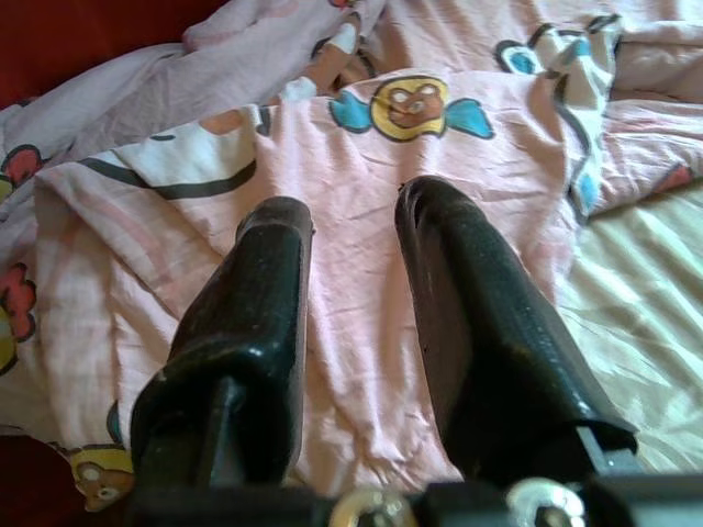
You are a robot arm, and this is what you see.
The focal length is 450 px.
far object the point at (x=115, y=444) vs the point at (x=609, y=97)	point at (x=609, y=97)
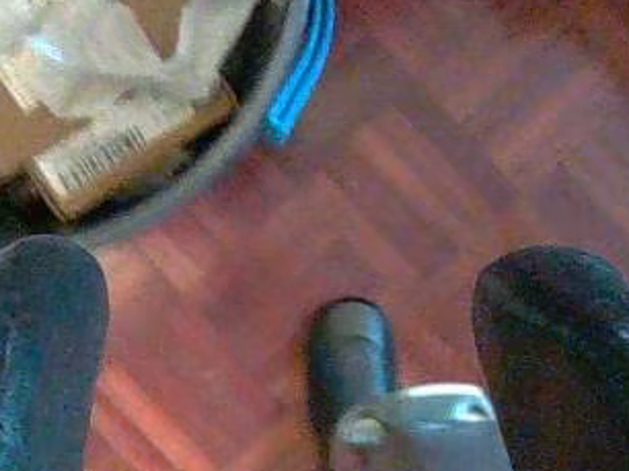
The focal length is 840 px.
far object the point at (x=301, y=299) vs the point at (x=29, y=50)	point at (x=301, y=299)
